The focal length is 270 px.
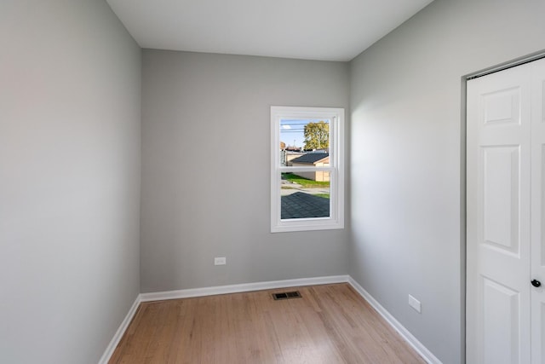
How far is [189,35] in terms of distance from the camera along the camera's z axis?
2.62 metres

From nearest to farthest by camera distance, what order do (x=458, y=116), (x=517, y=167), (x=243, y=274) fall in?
(x=517, y=167) → (x=458, y=116) → (x=243, y=274)

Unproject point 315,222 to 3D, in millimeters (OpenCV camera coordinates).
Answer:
(536, 499, 3418)

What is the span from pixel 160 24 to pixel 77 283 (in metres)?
2.15

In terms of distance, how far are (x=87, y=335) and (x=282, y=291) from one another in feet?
6.52

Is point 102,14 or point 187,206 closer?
point 102,14

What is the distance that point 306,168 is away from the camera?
345 cm

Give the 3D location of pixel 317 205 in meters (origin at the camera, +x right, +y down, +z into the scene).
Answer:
(0.57, 0.30, 3.53)

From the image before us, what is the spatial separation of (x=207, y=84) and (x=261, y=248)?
6.50 feet

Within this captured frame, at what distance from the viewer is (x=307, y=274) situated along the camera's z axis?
11.2 ft

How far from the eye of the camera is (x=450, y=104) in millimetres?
1928

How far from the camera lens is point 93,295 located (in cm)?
190

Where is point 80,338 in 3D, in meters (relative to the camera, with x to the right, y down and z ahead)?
(-1.21, 0.99, 1.73)

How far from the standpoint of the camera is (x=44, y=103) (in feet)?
4.46

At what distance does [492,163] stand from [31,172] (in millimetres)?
2503

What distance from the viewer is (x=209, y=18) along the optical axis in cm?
232

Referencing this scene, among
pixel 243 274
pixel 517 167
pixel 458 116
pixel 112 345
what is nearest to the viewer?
pixel 517 167

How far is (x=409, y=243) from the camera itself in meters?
2.38

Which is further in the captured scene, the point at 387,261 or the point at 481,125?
the point at 387,261

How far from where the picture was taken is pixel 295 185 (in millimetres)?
3455

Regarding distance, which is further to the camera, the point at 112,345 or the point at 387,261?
the point at 387,261

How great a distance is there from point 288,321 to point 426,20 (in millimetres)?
2841

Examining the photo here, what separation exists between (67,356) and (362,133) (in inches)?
123
